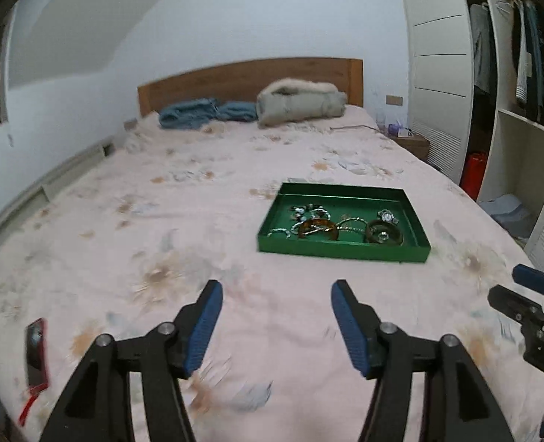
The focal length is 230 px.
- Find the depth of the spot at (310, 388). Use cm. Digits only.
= 19.5
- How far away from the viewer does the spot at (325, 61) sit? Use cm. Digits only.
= 140.6
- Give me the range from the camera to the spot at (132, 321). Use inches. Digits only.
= 10.6
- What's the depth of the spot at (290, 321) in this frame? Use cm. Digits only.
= 27.4
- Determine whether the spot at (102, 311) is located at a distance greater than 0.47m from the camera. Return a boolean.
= false
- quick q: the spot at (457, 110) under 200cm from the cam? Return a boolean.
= true
